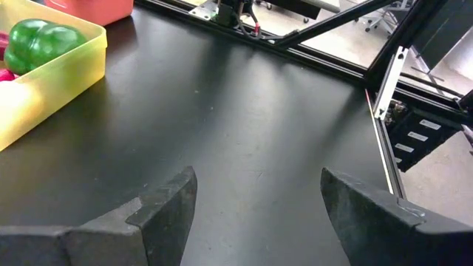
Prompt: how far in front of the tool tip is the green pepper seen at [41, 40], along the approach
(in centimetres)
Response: 19.1 cm forward.

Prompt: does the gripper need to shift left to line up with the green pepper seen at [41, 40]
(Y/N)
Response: Y

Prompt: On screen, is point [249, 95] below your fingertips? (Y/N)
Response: N.

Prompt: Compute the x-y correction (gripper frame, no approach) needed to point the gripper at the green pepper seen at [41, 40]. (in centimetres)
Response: 23.4 cm left, 6.5 cm up.

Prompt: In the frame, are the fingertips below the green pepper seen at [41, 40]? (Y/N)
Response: Y.

